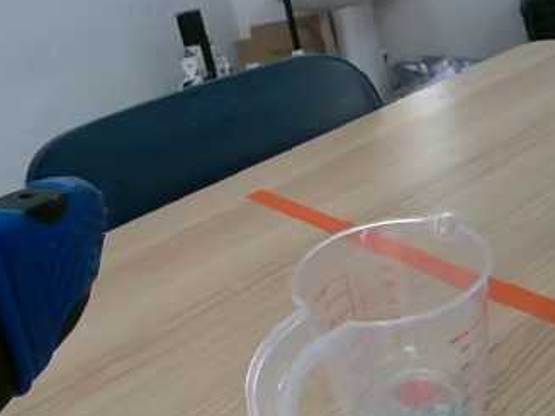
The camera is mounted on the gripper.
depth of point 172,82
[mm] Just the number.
2541

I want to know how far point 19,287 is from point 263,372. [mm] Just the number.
193

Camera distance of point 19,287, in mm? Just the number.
94

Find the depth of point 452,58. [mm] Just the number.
2639

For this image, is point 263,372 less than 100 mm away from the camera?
no

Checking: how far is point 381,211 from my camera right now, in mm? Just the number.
558

